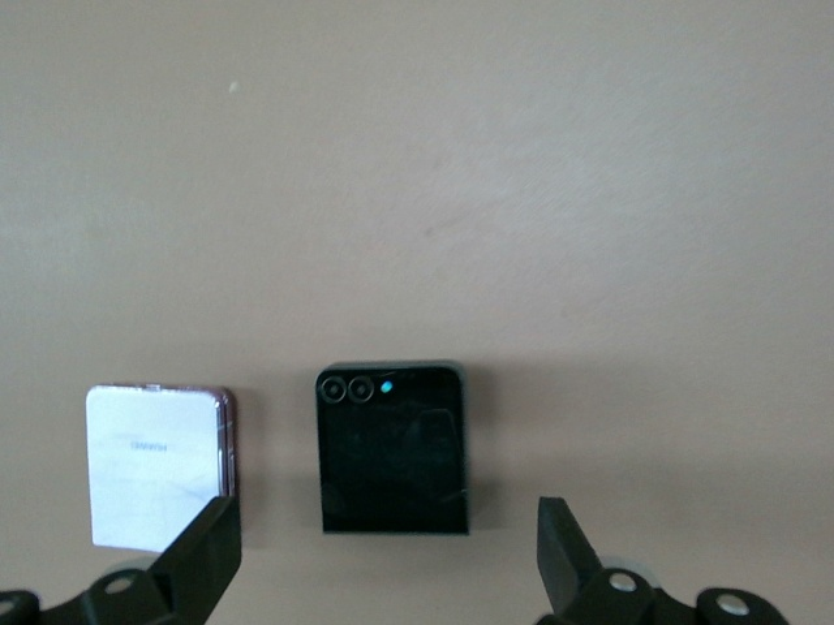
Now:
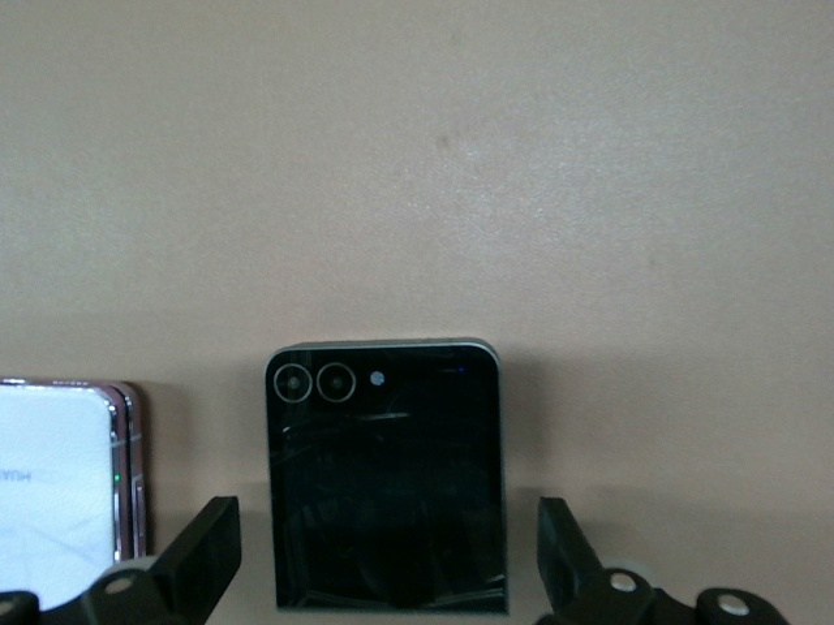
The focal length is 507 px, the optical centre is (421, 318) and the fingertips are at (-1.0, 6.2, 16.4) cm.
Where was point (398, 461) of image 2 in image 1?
[400, 438]
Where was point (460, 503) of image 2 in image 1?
[438, 465]
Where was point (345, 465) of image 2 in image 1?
[367, 441]
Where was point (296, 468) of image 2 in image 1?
[336, 443]
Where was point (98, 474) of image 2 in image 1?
[210, 446]
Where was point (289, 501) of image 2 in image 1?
[331, 465]
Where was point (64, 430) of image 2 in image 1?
[187, 418]
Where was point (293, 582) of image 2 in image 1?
[334, 516]
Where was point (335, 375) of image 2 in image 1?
[360, 384]
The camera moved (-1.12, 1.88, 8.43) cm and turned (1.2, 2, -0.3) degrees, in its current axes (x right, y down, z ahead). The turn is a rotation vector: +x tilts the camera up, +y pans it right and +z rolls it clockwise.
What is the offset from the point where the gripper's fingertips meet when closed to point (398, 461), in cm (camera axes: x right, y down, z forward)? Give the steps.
Match in image 1: (400, 438)
Lens distortion: small, but the parallax is too slight for a reliable depth
Depth ≈ 14.9 cm
Right of the camera = (x - centre x) · depth / focal length = (398 - 421) · 14.9 / 507 = -0.7 cm
Down from the camera = (y - centre y) · depth / focal length = (461 - 318) · 14.9 / 507 = 4.2 cm
From the fingertips = (right, down, depth) - fingertips = (-0.7, 4.2, 14.9) - (-1.0, 6.2, 16.4) = (0.3, -2.0, -1.5) cm
Would closing now pinch that exact spot? no
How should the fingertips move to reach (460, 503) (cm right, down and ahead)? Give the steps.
Match in image 1: (438, 465)
Lens distortion: small
Corrected for the turn = (438, 465) rotated by (-1.2, -2, 0.3) degrees = (420, 477)
Shift in x = 420 - 460 = -40 px
Pixels from centre = 420 - 421 = -1 px
Depth = (focal length · move right - pixels from centre · move ahead) / shift = (507 · (-1.12) - (-1) · 8.43) / (-40) = (-567.84 - (-8.43)) / (-40) = -559.41 / (-40) = 14.0 cm
Right of the camera = (x - centre x) · depth / focal length = (460 - 421) · 14.0 / 507 = 1.1 cm
Down from the camera = (y - centre y) · depth / focal length = (503 - 318) · 14.0 / 507 = 5.1 cm
From the fingertips = (right, down, depth) - fingertips = (1.1, 5.1, 14.0) - (-1.0, 6.2, 16.4) = (2.1, -1.1, -2.4) cm
Would closing now pinch that exact spot? maybe
